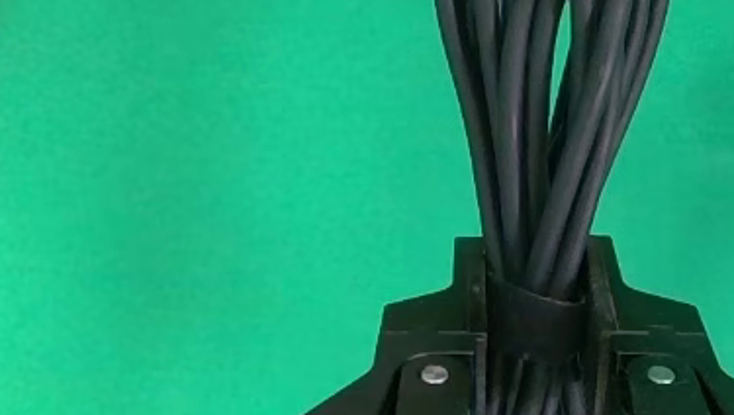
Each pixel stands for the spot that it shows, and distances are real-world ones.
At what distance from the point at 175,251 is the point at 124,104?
0.154ft

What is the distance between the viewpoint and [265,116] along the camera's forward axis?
0.847 ft

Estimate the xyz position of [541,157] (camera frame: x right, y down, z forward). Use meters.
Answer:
(0.030, -0.009, 0.144)

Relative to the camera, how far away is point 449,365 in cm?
12.3

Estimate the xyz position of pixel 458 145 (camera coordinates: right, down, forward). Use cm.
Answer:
(2.7, -1.7, 23.9)

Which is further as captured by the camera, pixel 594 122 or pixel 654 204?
pixel 654 204

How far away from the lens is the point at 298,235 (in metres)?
0.26

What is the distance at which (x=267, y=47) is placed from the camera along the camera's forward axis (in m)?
0.26

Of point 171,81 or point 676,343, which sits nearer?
point 676,343

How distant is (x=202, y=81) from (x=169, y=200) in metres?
0.04

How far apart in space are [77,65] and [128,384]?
10.0 centimetres

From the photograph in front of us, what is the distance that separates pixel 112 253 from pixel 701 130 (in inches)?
7.11

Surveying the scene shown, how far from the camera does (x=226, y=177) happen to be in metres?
0.27

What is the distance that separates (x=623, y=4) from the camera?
13.2 cm

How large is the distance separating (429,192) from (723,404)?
5.55 inches

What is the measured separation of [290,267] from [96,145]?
72mm

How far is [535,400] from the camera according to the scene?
0.477 feet

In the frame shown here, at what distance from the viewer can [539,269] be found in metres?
0.14

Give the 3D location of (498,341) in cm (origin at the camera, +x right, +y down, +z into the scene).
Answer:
(2.3, 2.4, 14.7)

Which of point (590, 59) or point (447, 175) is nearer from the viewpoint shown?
point (590, 59)

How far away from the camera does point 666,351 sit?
0.12 meters
